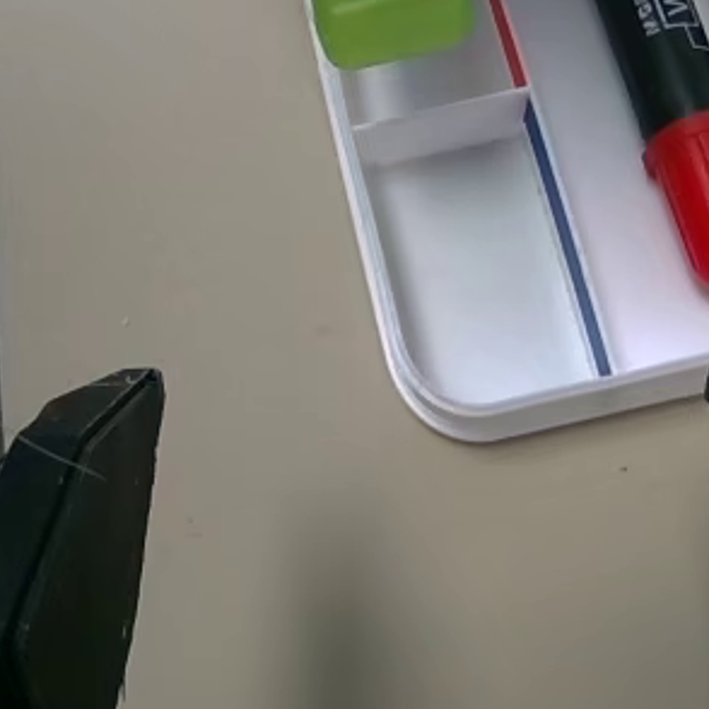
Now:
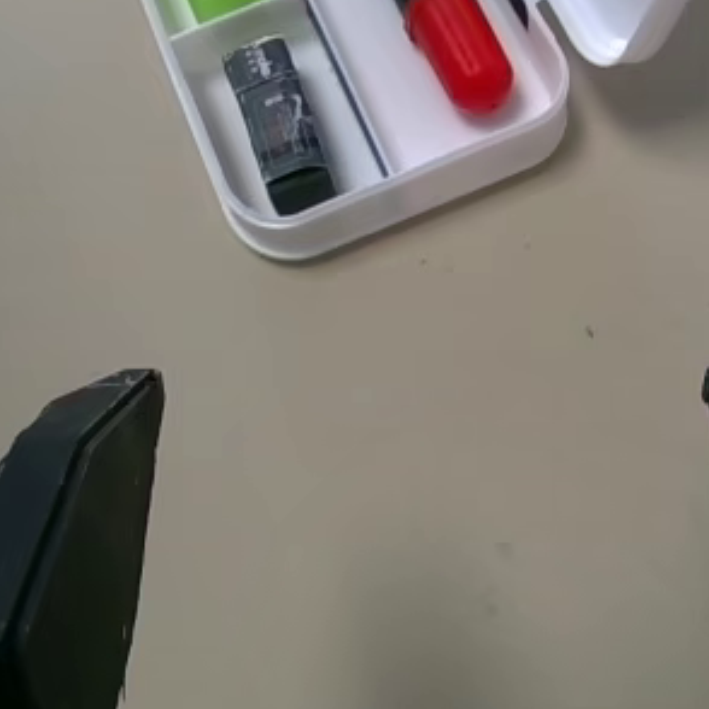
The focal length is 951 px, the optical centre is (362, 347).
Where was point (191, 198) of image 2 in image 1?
[348, 332]
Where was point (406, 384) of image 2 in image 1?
[587, 636]
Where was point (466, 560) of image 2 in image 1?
out of view
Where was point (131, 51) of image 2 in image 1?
[296, 121]
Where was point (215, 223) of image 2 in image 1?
[374, 369]
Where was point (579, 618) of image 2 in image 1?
out of view
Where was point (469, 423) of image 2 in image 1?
[660, 704]
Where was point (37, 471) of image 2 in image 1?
on the gripper
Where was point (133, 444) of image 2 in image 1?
on the gripper
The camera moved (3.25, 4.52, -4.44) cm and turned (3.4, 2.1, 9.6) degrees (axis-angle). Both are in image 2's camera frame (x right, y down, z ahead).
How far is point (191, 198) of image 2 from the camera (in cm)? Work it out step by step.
In image 1: (348, 332)
Lens distortion: small
With the camera's turn undone = (348, 332) rotated by (-3.4, -2.1, -9.6) degrees = (316, 394)
Disparity in y = 394 − 198 = 196 px
Pixels from centre = 394 − 347 = 47 px
Depth = (focal length × move down − pixels from centre × move ahead) ÷ disparity = (951 × 4.52 − 47 × (-4.44)) ÷ 196 = (4298.52 − (-208.68)) ÷ 196 = 4507.2 ÷ 196 = 23.0 cm
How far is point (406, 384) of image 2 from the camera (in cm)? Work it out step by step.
In image 1: (587, 636)
Lens distortion: small
With the camera's turn undone = (587, 636) rotated by (-3.4, -2.1, -9.6) degrees = (605, 656)
Disparity in y = 656 − 384 = 272 px
Pixels from centre = 656 − 347 = 309 px
Depth = (focal length × move down − pixels from centre × move ahead) ÷ disparity = (951 × 4.52 − 309 × (-4.44)) ÷ 272 = (4298.52 − (-1371.96)) ÷ 272 = 5670.48 ÷ 272 = 20.8 cm
